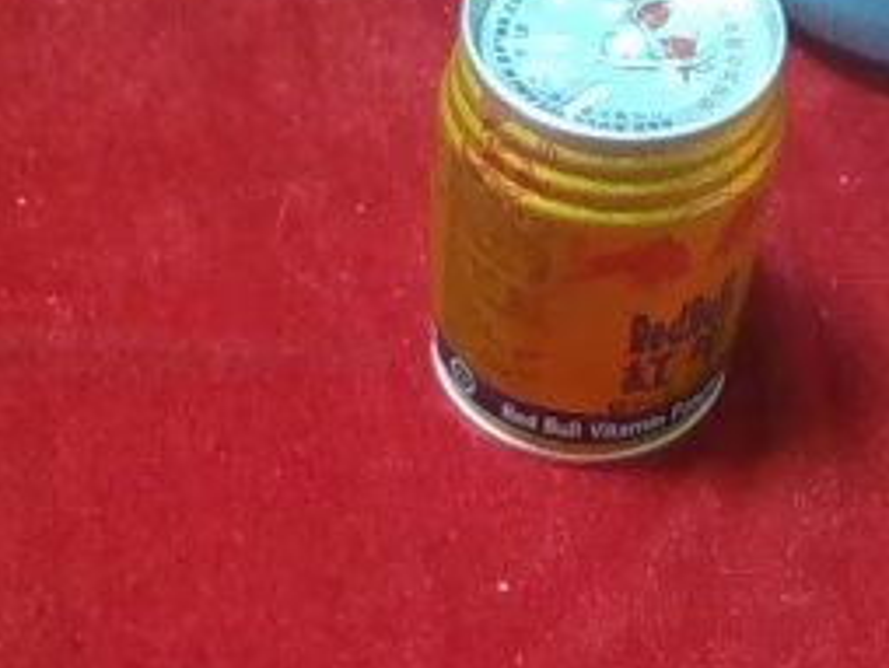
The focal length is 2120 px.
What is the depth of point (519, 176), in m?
0.387
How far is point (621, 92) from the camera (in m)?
0.385
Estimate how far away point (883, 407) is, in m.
0.455
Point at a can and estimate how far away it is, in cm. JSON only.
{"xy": [610, 103], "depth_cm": 38.3}
